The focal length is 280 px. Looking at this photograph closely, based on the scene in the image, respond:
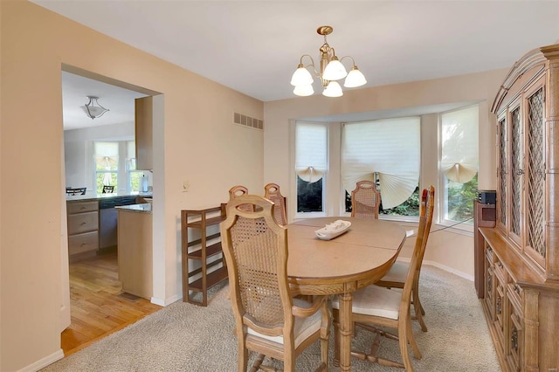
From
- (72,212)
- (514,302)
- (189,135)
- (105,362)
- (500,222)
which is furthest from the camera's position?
(72,212)

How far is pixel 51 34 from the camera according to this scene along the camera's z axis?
2014mm

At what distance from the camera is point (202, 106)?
3.37m

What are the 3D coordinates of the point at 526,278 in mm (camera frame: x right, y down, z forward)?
(1260, 471, 1424)

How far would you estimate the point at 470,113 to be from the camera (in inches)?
141

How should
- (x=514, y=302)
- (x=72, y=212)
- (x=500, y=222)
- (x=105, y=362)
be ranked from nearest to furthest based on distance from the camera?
1. (x=514, y=302)
2. (x=105, y=362)
3. (x=500, y=222)
4. (x=72, y=212)

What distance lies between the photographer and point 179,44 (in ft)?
8.30

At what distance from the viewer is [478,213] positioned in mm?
2773

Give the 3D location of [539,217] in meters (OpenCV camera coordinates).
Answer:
(1.44, 0.17, 1.54)

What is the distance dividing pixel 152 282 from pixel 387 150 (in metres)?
3.68

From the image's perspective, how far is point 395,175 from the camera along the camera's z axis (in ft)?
14.0

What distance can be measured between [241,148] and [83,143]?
197 inches

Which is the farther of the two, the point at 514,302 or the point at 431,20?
the point at 431,20

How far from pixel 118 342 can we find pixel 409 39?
3.53m

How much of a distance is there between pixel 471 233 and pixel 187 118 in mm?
3719

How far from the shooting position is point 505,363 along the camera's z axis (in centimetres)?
184

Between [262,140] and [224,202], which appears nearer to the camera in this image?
[224,202]

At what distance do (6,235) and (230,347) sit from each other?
169cm

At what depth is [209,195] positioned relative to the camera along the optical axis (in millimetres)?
3482

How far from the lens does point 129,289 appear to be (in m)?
3.14

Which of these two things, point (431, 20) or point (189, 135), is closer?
point (431, 20)

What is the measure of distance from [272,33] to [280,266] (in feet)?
6.40

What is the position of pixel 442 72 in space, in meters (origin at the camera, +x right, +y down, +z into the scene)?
(1.91, -1.34, 3.28)
